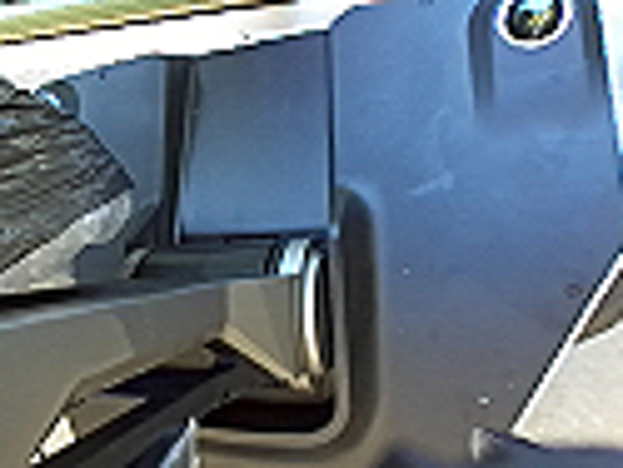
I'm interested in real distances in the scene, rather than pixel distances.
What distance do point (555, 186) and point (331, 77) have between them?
0.23m

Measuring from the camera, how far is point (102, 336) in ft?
0.54

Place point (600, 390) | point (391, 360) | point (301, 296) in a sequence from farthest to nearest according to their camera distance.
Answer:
point (600, 390), point (391, 360), point (301, 296)

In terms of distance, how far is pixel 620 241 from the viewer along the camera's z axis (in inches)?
14.42

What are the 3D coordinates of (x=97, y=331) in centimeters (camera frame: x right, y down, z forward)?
(-8.1, 3.7, 16.3)

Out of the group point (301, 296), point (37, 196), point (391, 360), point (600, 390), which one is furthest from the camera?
point (600, 390)

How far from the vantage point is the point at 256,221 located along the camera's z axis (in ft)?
1.59

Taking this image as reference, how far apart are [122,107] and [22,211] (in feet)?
1.02

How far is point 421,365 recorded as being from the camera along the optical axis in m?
0.39

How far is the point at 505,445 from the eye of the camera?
3.78 inches

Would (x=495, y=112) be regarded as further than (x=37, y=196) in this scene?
Yes

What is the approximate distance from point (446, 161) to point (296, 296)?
7.25 inches

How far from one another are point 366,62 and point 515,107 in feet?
0.47

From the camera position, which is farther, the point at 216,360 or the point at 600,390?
the point at 600,390

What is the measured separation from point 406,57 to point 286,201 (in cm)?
18.1

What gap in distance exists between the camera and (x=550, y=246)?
0.38 meters

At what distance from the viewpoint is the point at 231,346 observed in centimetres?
27.9

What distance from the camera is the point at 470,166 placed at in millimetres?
404

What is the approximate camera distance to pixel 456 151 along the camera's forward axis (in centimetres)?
40.9

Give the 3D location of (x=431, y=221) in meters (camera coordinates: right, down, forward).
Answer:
(0.103, -0.011, 0.403)

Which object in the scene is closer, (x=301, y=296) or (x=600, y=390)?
(x=301, y=296)

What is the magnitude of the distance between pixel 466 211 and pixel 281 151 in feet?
0.66

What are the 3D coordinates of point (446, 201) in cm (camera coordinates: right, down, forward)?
(11.6, -2.8, 40.3)
